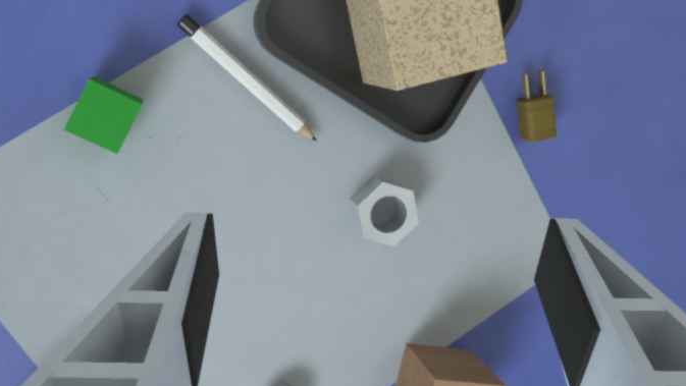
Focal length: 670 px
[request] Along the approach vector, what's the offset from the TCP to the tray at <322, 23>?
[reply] Still 0.297 m.
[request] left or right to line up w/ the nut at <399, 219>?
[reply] The nut at <399, 219>? right.
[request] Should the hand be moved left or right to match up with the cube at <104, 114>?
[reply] From what I can see, left.
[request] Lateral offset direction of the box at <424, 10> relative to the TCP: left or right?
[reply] Confirmed: right.
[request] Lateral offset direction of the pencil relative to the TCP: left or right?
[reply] Left for the pencil.
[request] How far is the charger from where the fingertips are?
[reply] Close to 0.353 m.
